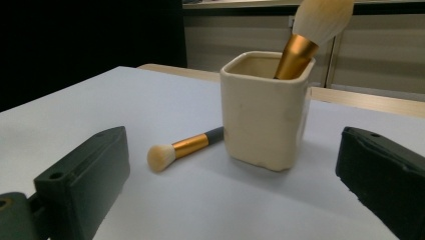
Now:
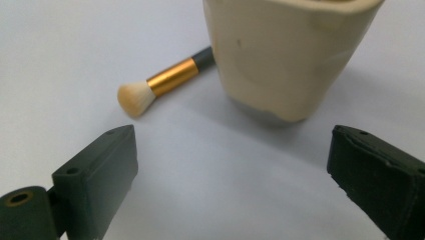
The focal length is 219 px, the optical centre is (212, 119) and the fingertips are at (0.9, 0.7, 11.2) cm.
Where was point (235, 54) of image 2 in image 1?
[238, 114]
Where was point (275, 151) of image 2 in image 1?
[269, 192]
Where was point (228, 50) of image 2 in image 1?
[234, 113]
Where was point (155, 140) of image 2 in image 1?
[173, 187]
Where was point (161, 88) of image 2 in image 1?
[182, 151]
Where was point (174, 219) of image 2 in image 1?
out of view
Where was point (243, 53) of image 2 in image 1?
[243, 112]
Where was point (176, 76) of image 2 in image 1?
[193, 144]
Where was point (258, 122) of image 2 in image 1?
[253, 175]
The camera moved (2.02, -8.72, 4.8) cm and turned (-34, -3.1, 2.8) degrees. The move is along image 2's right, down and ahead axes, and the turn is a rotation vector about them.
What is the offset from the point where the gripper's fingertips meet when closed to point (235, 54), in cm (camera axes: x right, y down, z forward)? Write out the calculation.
In image 1: (238, 114)
Lens distortion: small
Corrected for the turn = (238, 114) rotated by (34, 3.1, -2.8) degrees = (254, -39)
Disparity in y = -39 − 54 = -93 px
Pixels from centre = -39 − 119 = -158 px
Depth = (focal length × move down − pixels from centre × move ahead) ÷ disparity = (219 × (-8.72) − (-158) × 4.8) ÷ (-93) = (-1909.68 − (-758.4)) ÷ (-93) = -1151.28 ÷ (-93) = 12.4 cm
Right of the camera = (x − centre x) × depth ÷ focal length = (235 − 212) × 12.4 ÷ 219 = 1.3 cm
Down from the camera = (y − centre y) × depth ÷ focal length = (54 − 119) × 12.4 ÷ 219 = -3.7 cm
From the fingertips = (right, down, depth) − fingertips = (1.3, -3.7, 12.4) − (0.9, 0.7, 11.2) = (0.4, -4.4, 1.2) cm
Between the fingers? no
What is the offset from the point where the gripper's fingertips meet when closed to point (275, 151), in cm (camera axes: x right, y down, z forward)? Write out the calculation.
In image 1: (269, 192)
Lens distortion: small
Corrected for the turn = (269, 192) rotated by (34, 3.1, -2.8) degrees = (282, 55)
Disparity in y = 55 − 151 = -96 px
Pixels from centre = 55 − 119 = -64 px
Depth = (focal length × move down − pixels from centre × move ahead) ÷ disparity = (219 × (-8.72) − (-64) × 4.8) ÷ (-96) = (-1909.68 − (-307.2)) ÷ (-96) = -1602.48 ÷ (-96) = 16.7 cm
Right of the camera = (x − centre x) × depth ÷ focal length = (275 − 212) × 16.7 ÷ 219 = 4.8 cm
Down from the camera = (y − centre y) × depth ÷ focal length = (151 − 119) × 16.7 ÷ 219 = 2.4 cm
From the fingertips = (right, down, depth) − fingertips = (4.8, 2.4, 16.7) − (0.9, 0.7, 11.2) = (3.9, 1.7, 5.5) cm
Between the fingers? no
